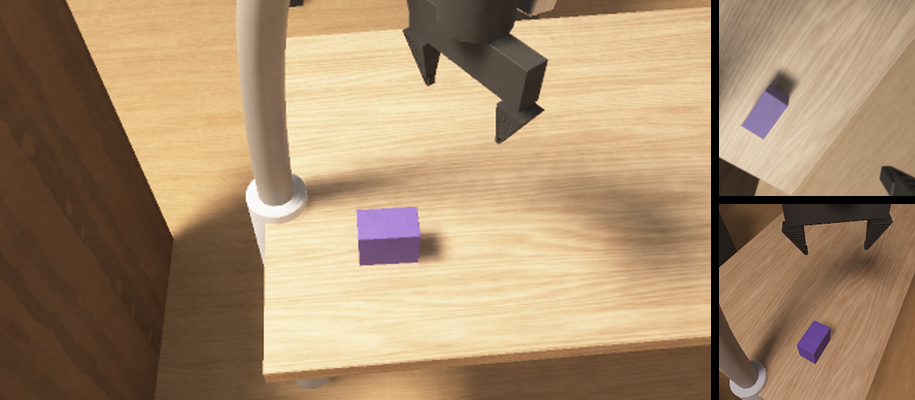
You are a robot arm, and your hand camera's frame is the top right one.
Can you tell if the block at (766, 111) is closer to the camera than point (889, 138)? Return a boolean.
true
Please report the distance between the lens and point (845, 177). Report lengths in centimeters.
approximately 121.0 centimeters
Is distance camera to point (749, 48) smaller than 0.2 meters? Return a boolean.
false
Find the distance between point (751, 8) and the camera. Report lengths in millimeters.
approximately 336 millimeters
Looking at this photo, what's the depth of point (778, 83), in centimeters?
approximately 37.7 centimeters
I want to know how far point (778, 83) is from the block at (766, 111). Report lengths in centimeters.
approximately 7.8 centimeters
